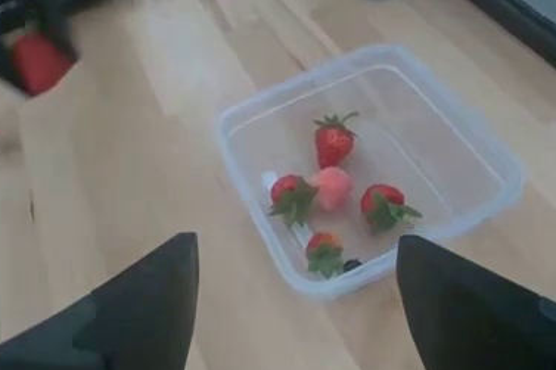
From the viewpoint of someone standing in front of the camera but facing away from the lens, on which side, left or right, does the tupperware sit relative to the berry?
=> right
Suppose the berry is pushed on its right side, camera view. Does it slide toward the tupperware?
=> no
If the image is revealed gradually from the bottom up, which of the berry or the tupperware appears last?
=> the berry
